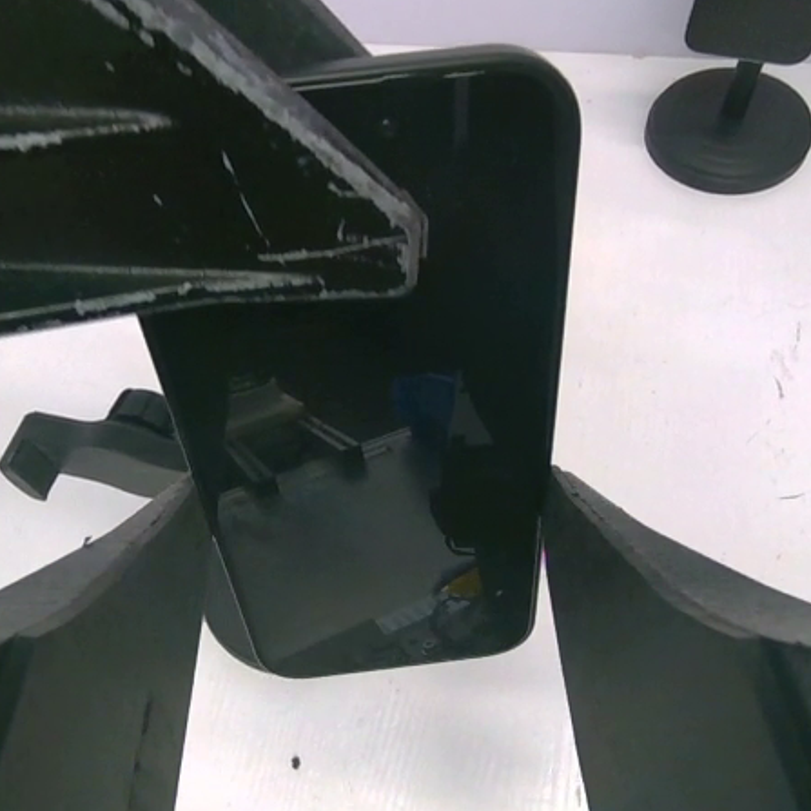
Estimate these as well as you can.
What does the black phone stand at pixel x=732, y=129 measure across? 110 millimetres
